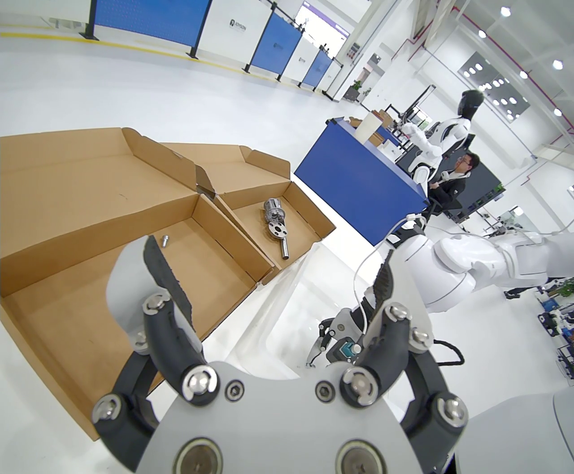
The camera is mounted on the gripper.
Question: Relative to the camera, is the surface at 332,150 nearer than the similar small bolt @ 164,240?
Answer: No

